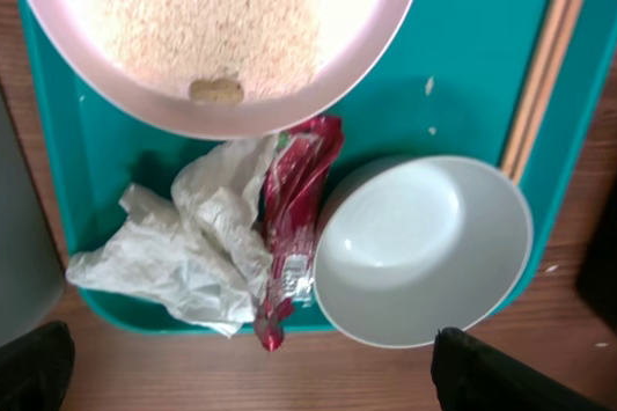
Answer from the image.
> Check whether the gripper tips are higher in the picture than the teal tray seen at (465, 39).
No
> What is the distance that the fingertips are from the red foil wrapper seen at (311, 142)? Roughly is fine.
About 14 centimetres
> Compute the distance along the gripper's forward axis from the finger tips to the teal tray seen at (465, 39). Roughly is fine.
About 15 centimetres
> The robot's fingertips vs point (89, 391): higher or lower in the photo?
Higher
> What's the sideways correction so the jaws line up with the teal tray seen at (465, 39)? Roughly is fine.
12 centimetres right
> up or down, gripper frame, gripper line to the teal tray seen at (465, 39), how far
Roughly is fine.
7 centimetres up
